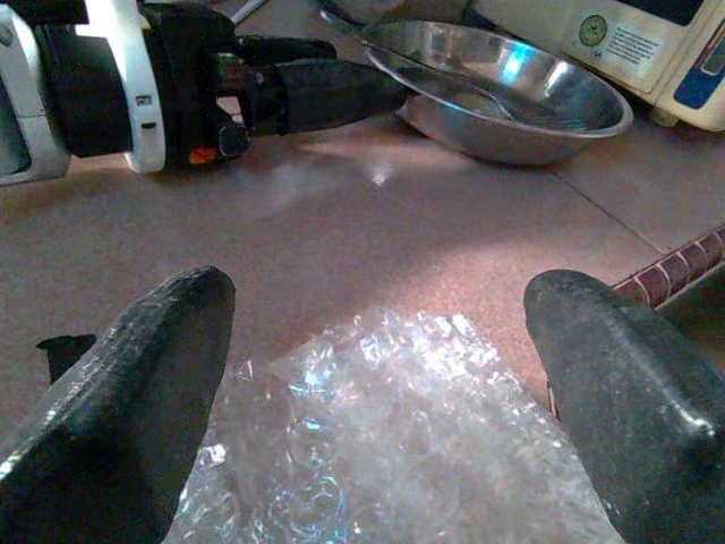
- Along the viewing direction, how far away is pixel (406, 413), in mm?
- 113mm
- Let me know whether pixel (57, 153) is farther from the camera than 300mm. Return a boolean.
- false
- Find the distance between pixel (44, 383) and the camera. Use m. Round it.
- 0.14m
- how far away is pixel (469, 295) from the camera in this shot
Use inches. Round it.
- 7in
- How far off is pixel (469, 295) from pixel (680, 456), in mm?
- 132mm
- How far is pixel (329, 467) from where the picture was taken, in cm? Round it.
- 10cm
